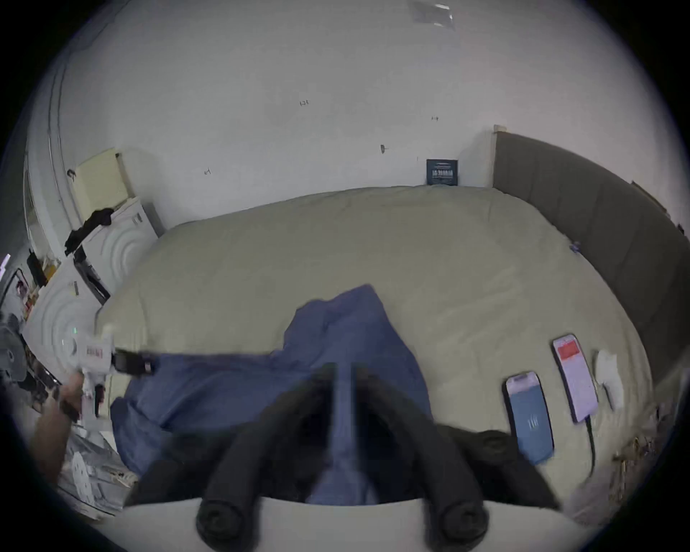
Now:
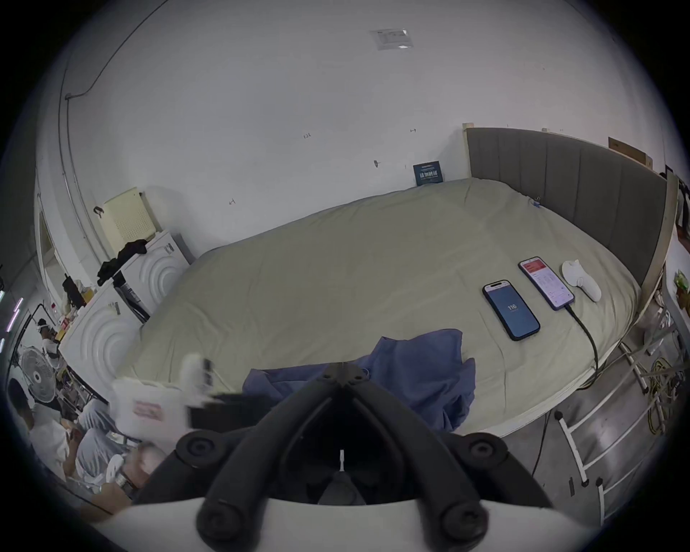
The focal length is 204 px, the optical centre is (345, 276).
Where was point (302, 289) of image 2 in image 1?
[248, 320]
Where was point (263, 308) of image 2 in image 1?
[200, 336]
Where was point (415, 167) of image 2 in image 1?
[429, 162]
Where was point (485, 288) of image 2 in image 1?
[507, 383]
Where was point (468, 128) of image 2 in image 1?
[499, 131]
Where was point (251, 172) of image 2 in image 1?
[232, 139]
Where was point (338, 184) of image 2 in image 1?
[332, 167]
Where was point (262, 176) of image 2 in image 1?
[244, 146]
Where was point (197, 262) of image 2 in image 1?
[165, 236]
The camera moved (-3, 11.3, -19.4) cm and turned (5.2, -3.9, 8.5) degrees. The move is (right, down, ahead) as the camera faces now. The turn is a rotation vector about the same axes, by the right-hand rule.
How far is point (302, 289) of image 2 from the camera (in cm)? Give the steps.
Same point in image 1: (248, 320)
Lens distortion: too large to triangulate
Depth by eye ≈ 57.5 cm
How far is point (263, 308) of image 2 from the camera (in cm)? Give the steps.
Same point in image 1: (200, 336)
Lens distortion: too large to triangulate
Depth by eye ≈ 55.5 cm
